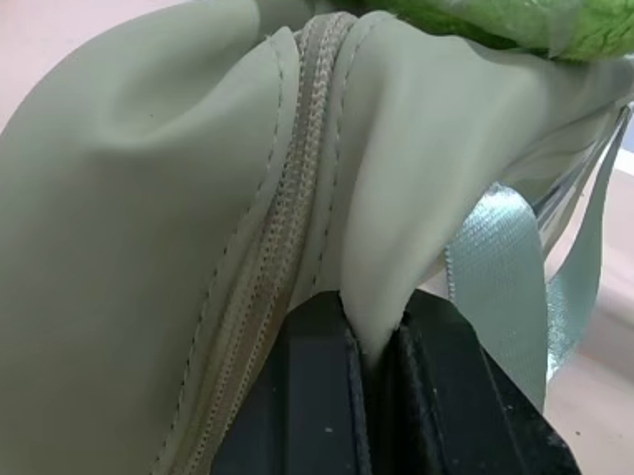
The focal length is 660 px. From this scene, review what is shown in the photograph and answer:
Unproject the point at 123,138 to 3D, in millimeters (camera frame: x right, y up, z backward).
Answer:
(-27, 14, -92)

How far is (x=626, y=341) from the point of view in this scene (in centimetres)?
36.9

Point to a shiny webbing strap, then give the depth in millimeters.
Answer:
[502, 258], 105 millimeters

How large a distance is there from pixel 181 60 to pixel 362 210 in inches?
1.56

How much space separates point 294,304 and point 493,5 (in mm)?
61

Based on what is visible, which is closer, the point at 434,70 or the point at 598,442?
the point at 434,70

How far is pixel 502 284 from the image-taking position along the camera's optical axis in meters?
0.106

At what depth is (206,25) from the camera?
108 millimetres

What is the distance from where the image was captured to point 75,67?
0.336 feet

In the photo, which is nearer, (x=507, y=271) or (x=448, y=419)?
(x=448, y=419)

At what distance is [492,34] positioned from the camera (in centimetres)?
11.7

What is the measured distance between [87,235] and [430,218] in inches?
1.88

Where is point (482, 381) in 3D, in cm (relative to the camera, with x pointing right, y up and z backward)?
(1.7, -1.5, -6.8)

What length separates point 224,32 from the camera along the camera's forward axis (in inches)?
4.26

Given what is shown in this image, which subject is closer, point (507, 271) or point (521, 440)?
point (521, 440)

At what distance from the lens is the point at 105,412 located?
3.88 inches

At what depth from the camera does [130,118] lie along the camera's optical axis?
0.097m

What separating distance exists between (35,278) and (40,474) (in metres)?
0.033

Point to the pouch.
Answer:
(105, 293)
